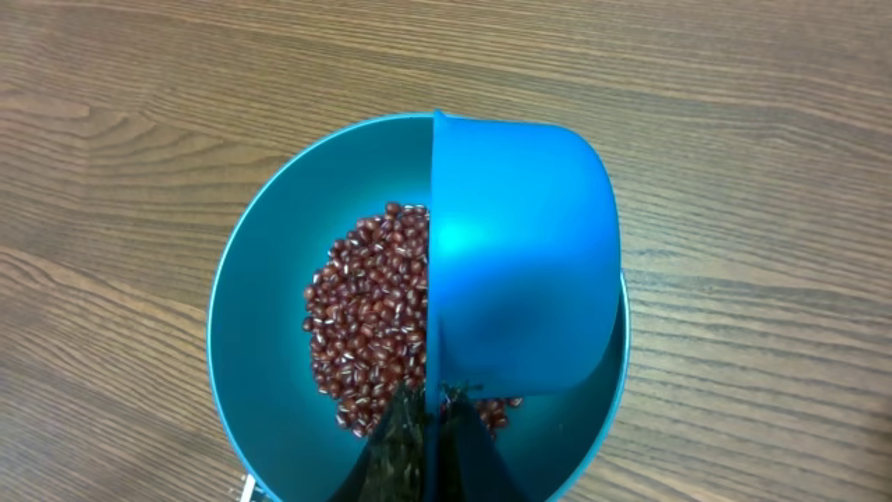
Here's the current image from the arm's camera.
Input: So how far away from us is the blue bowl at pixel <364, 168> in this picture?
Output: 21.0 cm
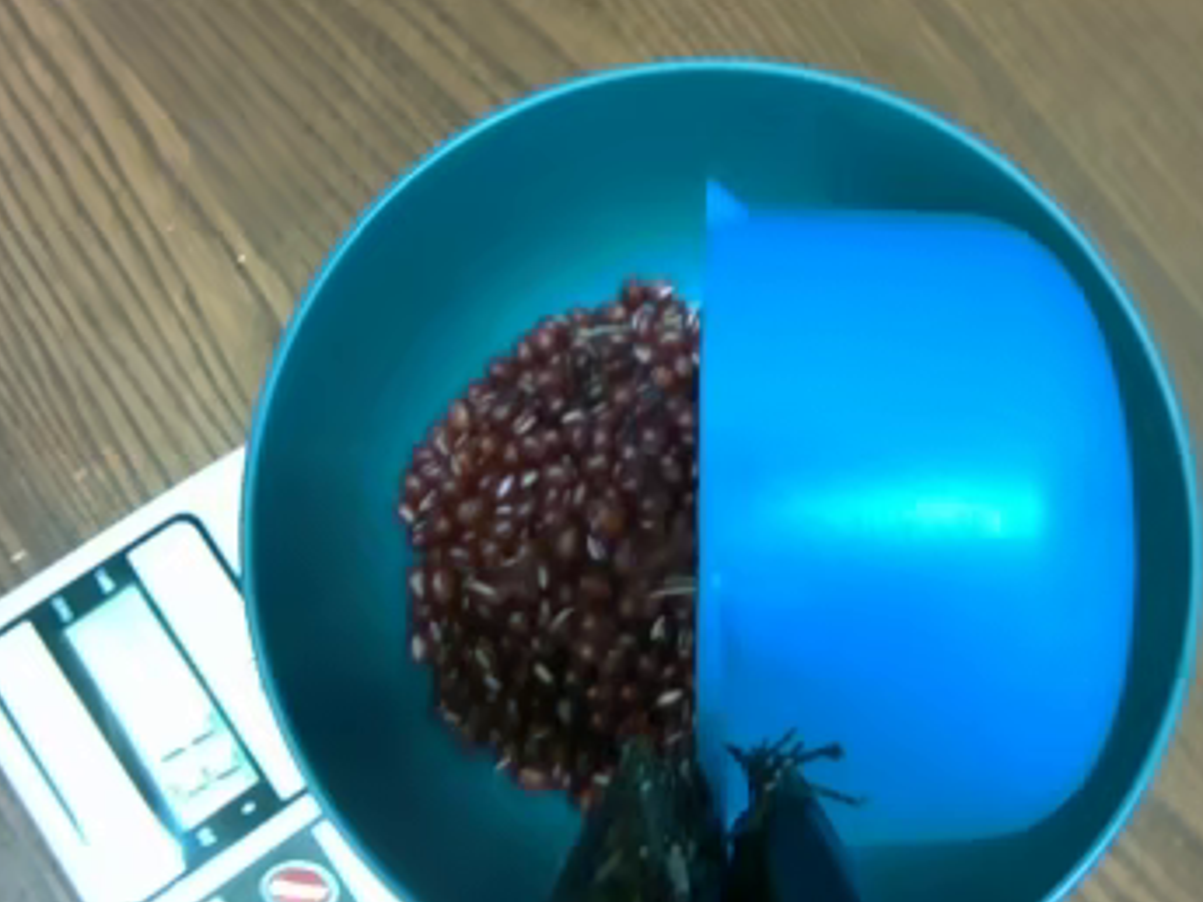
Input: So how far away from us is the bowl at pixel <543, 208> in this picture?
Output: 23.0 cm
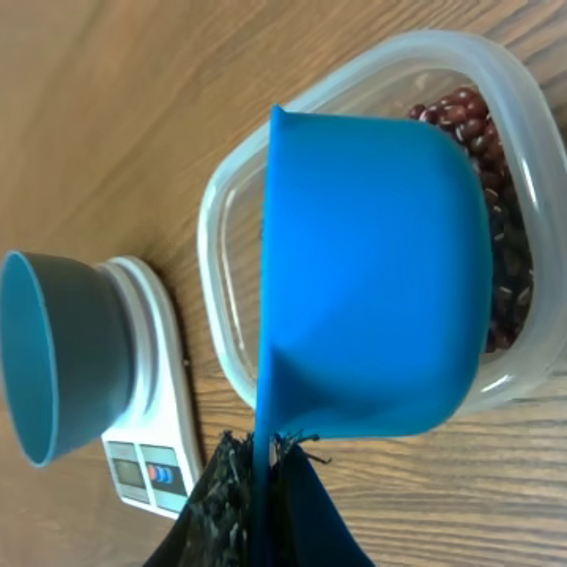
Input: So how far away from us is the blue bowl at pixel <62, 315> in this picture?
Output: 34.4 cm
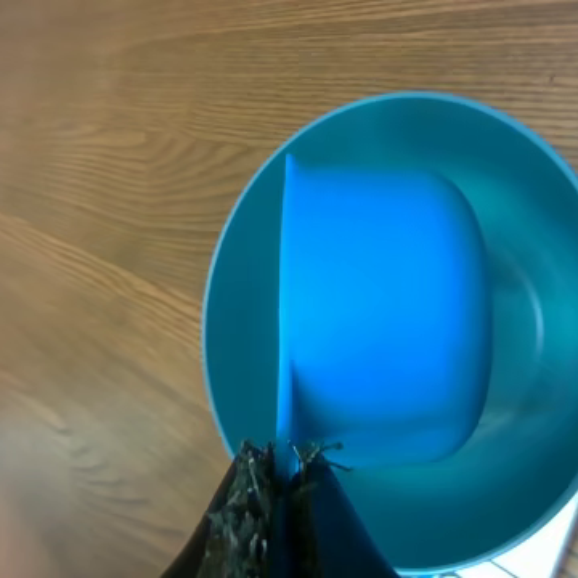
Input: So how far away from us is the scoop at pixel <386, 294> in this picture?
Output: 10.9 cm
